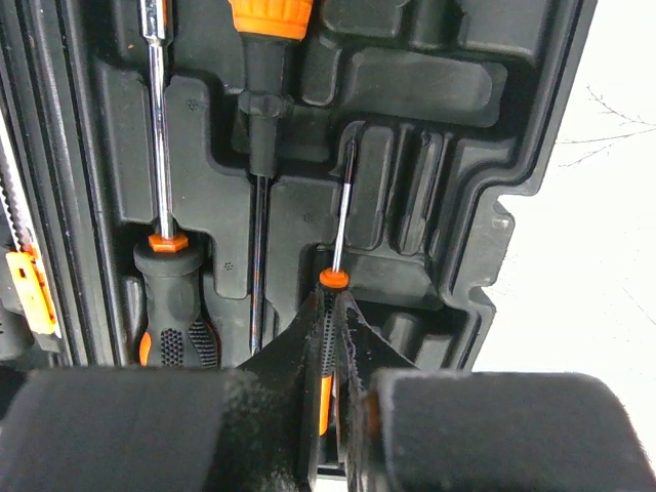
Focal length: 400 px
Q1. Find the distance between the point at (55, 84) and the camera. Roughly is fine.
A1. around 12 centimeters

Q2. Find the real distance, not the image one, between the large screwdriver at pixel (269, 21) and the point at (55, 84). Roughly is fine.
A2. around 7 centimeters

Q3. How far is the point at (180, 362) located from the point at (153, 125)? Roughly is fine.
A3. around 9 centimeters

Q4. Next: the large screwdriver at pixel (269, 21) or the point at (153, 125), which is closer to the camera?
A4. the large screwdriver at pixel (269, 21)

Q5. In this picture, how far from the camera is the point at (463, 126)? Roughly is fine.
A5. around 13 centimeters

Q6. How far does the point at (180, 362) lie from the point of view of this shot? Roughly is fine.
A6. around 16 centimeters

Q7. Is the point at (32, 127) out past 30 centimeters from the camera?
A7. no

